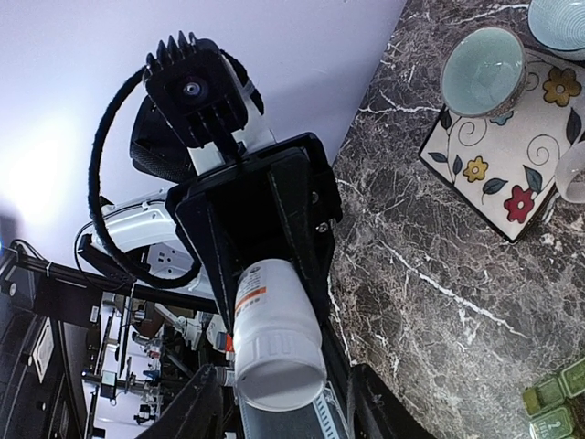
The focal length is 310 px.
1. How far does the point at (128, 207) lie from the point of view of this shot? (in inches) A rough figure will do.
14 in
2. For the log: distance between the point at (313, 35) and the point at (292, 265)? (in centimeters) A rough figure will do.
62 cm
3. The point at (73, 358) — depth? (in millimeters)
3760 mm
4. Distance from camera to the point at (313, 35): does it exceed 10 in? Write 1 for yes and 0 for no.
1
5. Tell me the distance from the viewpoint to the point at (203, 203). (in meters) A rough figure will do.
0.16 m
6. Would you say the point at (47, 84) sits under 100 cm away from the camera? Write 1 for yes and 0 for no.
1
